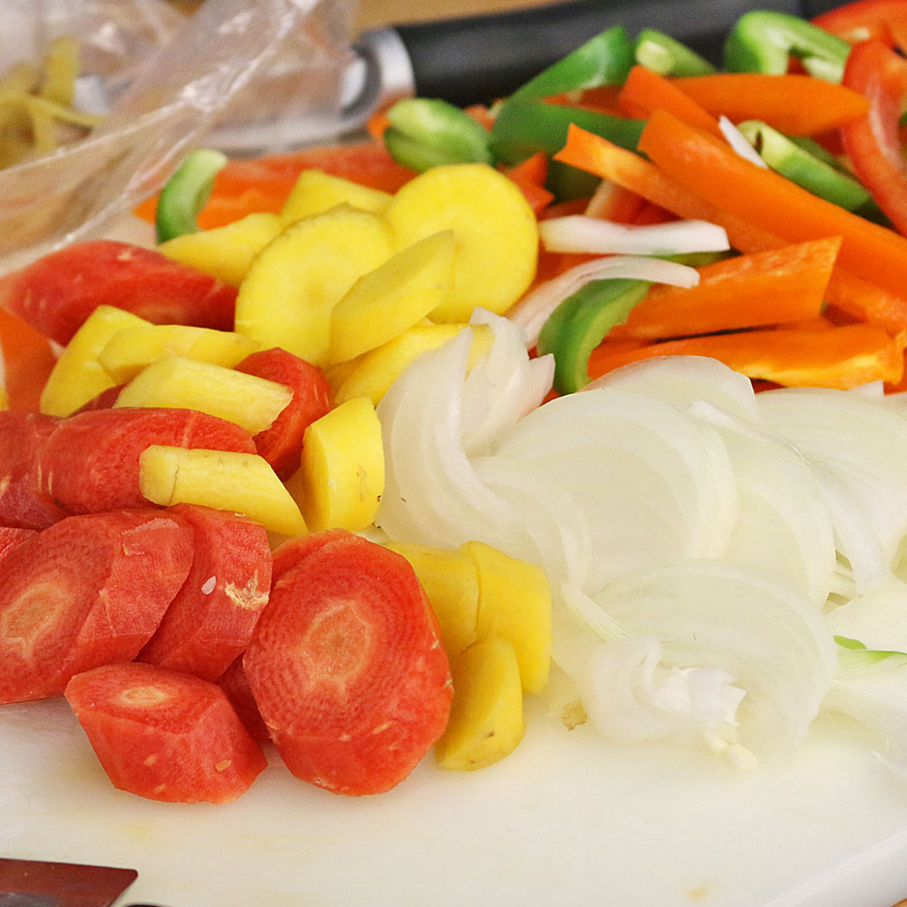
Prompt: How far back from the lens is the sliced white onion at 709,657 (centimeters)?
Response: About 46.5 cm.

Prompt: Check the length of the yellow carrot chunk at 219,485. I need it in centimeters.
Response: About 4.0 cm.

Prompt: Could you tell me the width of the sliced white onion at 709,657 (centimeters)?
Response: About 5.5 cm.

